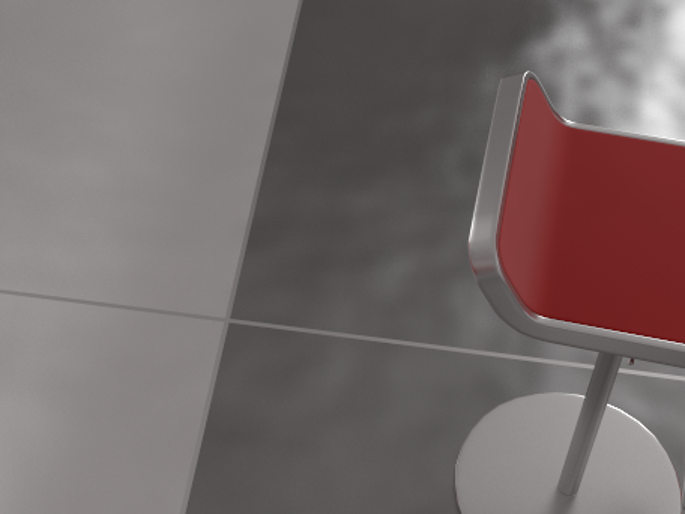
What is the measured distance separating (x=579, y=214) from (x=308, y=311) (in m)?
0.91

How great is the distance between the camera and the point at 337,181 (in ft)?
9.79

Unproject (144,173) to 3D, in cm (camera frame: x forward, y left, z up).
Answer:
(298, 44, 19)

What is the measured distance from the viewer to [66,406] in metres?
2.58

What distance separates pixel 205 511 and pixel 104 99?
112 centimetres

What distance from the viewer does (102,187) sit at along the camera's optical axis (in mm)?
2948

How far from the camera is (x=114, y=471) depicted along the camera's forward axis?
8.19ft

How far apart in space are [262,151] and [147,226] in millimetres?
334

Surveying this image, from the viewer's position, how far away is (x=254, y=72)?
3198 millimetres

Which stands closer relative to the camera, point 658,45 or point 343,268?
point 343,268

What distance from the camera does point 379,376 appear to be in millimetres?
2655

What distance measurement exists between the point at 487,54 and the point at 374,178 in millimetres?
504

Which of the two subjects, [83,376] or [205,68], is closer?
[83,376]

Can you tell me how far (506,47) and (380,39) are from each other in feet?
1.02

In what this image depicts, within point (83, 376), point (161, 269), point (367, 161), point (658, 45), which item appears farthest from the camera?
point (658, 45)

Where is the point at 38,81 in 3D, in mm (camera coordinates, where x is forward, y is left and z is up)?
(3156, 729, 419)

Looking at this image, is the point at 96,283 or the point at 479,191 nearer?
the point at 479,191

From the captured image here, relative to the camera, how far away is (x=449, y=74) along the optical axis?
322 centimetres

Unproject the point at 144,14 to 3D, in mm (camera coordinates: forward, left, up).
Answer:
(3322, 497, 611)

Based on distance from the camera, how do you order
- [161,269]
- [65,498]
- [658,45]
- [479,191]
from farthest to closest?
[658,45], [161,269], [65,498], [479,191]

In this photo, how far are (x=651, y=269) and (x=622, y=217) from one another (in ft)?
0.33

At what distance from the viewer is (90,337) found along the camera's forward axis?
2.69 metres

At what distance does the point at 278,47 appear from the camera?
326 cm
